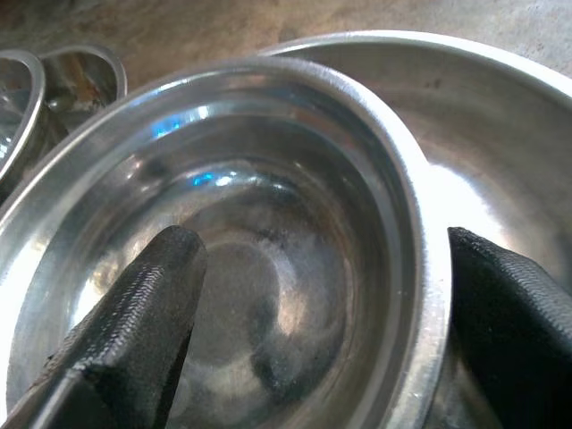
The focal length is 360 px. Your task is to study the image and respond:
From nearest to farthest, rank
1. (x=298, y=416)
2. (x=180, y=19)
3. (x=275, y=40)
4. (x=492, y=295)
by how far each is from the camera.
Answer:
(x=492, y=295) → (x=298, y=416) → (x=275, y=40) → (x=180, y=19)

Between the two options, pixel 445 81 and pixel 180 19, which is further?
pixel 180 19

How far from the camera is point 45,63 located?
0.216 meters

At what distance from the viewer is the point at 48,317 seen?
0.124m

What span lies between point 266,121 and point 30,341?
106 mm

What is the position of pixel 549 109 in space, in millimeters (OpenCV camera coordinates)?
(72, -27, 100)

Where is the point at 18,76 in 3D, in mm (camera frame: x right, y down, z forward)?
(-136, -66, 182)

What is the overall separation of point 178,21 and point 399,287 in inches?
9.74

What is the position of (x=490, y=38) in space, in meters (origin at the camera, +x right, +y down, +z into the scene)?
(0.079, -0.067, 0.143)

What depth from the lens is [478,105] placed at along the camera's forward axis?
0.387 ft

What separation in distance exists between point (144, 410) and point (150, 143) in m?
0.101

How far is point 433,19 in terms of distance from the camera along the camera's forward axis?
161mm

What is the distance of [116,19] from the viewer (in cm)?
28.7

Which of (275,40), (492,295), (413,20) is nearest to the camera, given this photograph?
(492,295)

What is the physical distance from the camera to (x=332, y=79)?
0.101 m

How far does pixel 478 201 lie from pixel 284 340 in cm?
7.3

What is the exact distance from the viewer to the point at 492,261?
7.2 centimetres

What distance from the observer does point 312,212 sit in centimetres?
12.2

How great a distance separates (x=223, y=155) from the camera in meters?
0.137

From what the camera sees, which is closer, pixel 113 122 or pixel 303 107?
pixel 303 107

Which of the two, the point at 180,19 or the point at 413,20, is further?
the point at 180,19

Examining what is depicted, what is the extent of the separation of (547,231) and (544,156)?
21 millimetres
